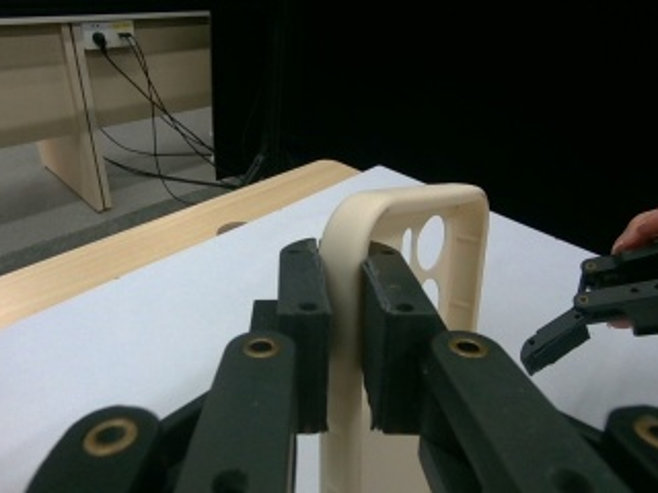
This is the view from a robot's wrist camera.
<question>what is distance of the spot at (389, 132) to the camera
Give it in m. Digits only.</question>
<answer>1.28</answer>
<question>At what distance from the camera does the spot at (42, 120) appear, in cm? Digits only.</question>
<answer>139</answer>
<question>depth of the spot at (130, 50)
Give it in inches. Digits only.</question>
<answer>57</answer>
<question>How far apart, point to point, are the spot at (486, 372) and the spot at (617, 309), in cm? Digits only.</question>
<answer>22</answer>
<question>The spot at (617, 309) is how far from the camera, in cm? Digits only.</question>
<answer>24</answer>
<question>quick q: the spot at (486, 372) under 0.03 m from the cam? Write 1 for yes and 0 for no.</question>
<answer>0</answer>
